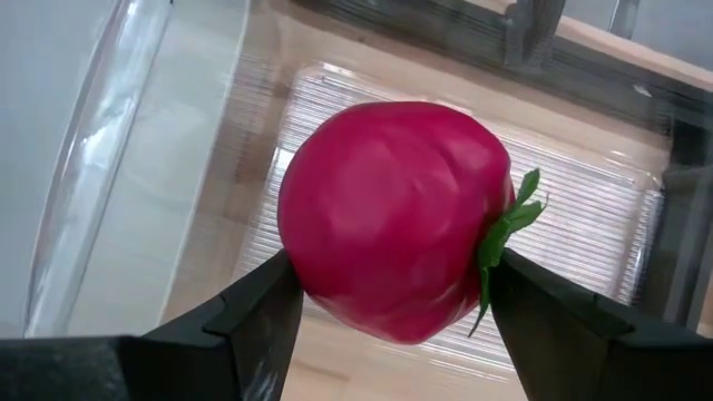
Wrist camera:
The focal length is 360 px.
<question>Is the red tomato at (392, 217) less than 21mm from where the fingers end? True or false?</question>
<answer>False.</answer>
